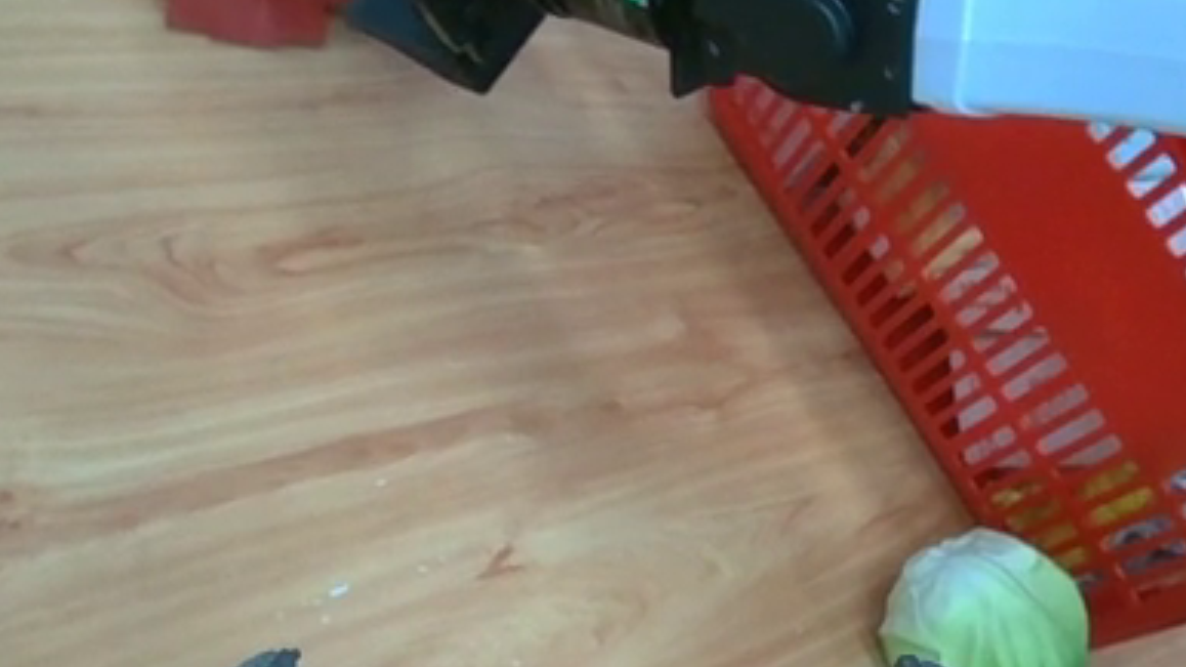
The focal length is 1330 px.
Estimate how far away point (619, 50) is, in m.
0.75
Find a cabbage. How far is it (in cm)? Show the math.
Pixel: (984, 600)
Endpoints: (900, 578), (1086, 658)
Span in the image = √((1086 - 900)² + (658 - 578)²) = 202 px
Actual span ≈ 9.1 cm
Distance from the camera = focal length × actual span / span in the image = 1330 × 9.1 / 202 = 59.9 cm
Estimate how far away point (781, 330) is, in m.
0.72
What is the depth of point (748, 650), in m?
0.61
